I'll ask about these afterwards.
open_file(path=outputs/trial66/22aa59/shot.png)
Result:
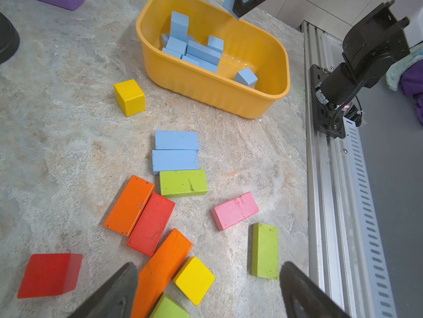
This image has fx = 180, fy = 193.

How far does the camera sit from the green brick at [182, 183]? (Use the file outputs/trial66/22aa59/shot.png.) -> 0.217 metres.
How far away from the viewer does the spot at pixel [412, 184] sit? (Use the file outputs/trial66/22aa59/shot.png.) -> 0.375 metres.
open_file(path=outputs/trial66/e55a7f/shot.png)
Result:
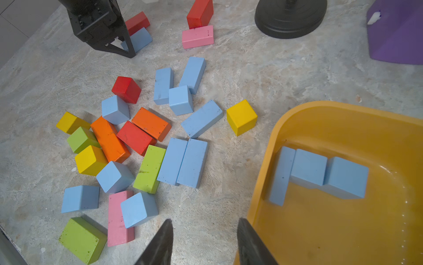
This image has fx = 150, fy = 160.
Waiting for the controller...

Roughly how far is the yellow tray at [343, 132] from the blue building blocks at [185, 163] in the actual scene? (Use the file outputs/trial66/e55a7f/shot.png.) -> 0.189 metres.
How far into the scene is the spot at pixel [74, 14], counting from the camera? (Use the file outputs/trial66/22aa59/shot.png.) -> 0.296 metres.
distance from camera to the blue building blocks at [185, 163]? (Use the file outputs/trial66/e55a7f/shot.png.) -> 0.205 metres.
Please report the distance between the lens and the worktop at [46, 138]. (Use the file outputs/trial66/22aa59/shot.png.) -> 0.207 metres.
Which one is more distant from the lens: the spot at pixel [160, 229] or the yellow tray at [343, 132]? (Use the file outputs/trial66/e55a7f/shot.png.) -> The yellow tray at [343, 132].
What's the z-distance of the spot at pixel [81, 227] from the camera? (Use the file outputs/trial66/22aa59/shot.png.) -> 0.181 metres.
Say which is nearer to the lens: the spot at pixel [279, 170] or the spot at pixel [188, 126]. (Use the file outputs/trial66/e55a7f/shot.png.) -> The spot at pixel [279, 170].
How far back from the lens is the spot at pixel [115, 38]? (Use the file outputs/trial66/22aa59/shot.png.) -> 0.301 metres.
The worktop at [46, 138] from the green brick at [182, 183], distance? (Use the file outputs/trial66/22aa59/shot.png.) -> 0.165 metres.
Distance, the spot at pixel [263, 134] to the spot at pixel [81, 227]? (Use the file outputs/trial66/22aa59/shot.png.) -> 0.281 metres.
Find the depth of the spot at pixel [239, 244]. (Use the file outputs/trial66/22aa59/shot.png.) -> 0.222 metres.
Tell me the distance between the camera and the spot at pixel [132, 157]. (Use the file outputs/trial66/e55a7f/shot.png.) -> 0.241 metres.
